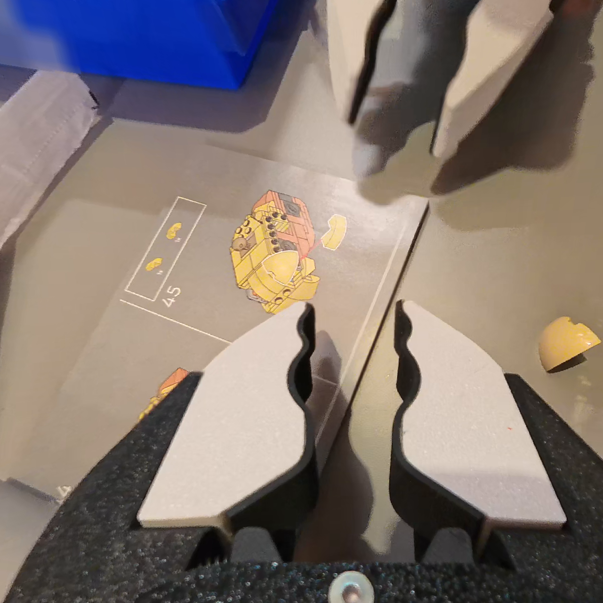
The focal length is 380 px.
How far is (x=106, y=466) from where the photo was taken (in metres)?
0.073

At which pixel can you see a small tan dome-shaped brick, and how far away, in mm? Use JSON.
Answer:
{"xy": [566, 343], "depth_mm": 124}

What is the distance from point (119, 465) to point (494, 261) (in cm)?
15.0

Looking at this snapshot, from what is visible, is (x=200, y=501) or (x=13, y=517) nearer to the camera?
(x=200, y=501)

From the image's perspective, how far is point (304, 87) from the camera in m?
0.220

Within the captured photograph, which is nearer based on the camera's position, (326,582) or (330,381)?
(326,582)

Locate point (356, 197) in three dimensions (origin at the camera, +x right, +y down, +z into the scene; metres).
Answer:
(0.028, -0.048, 0.183)

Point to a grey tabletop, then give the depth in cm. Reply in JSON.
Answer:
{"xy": [516, 258], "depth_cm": 15.3}

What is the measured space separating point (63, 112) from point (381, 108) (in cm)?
17.1

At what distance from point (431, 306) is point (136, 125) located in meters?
0.198

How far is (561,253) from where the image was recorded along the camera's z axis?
14.8cm

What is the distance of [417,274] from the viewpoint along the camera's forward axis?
16.3 cm

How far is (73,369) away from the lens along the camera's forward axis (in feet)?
0.623

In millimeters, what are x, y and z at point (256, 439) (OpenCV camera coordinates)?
(-9, 28, 75)

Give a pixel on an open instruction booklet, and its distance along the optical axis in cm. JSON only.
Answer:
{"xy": [217, 278], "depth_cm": 18.7}

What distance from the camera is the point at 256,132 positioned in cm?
21.7

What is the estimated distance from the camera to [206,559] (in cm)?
6.0

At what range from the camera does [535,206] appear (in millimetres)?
159

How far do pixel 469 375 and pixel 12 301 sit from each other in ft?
0.749
